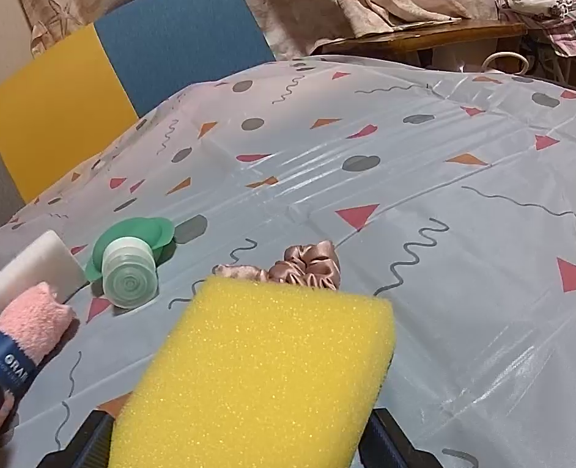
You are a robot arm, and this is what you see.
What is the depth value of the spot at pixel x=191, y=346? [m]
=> Around 0.110 metres.
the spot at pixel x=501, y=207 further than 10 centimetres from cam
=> yes
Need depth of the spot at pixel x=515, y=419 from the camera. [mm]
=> The camera is 97 millimetres from the spot at pixel x=515, y=419.
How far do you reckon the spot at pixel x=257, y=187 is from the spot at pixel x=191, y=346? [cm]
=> About 21.2 centimetres.
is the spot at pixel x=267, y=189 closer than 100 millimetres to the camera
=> no
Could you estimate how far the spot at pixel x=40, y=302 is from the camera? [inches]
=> Roughly 8.0 inches from the viewpoint.
